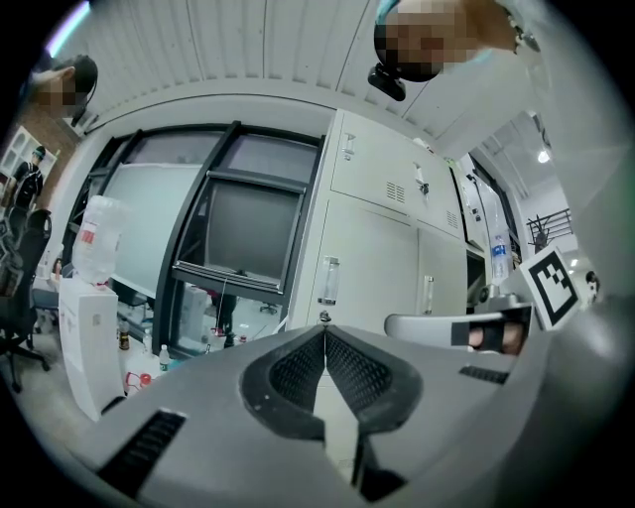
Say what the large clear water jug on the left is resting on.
The large water jug is resting on top of a white water dispenser.

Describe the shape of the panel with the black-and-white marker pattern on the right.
The panel with the marker pattern is a flat square, seen tilted.

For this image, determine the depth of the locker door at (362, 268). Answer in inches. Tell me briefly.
From the lens, the locker door at (362, 268) is about 14in away.

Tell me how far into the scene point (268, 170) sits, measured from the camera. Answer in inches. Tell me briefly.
The estimated depth of point (268, 170) from the camera is 49in.

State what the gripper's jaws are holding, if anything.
The gripper's jaws don't appear to be holding anything.

